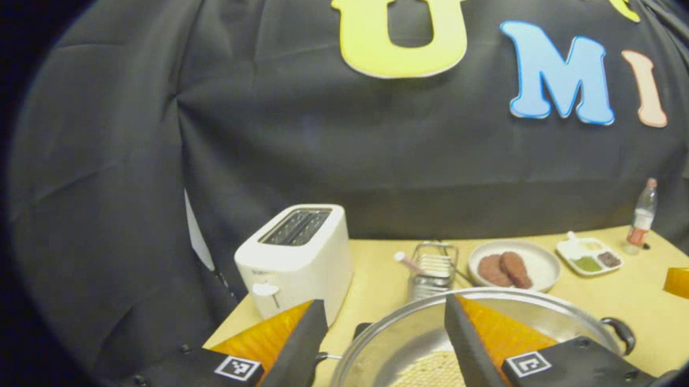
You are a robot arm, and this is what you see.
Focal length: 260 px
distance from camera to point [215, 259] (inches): 32.9
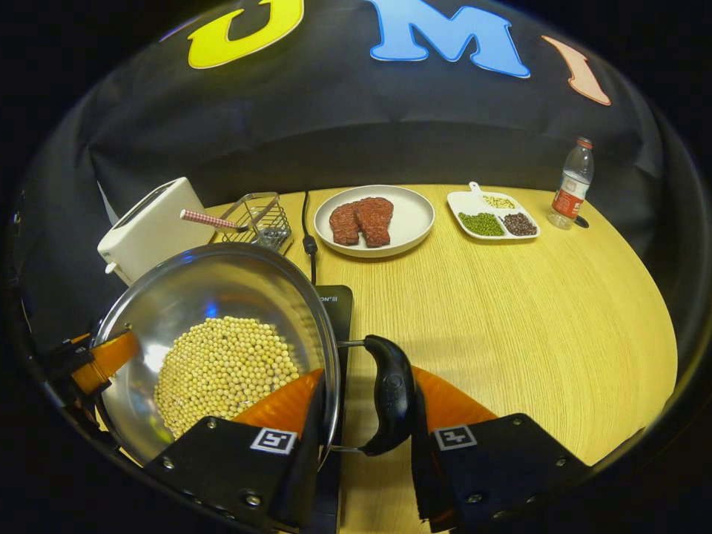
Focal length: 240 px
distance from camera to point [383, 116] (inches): 15.0
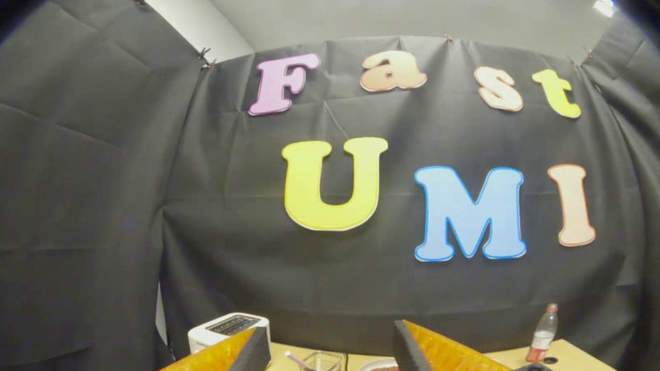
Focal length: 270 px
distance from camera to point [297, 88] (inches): 40.8
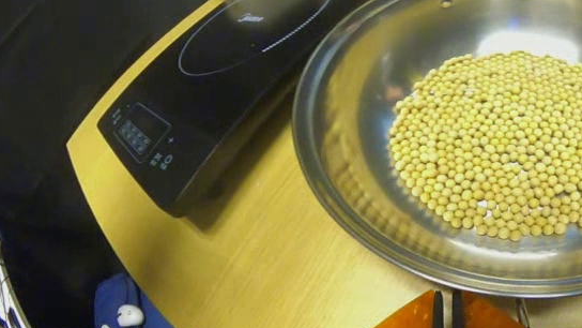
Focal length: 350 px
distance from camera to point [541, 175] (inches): 6.2
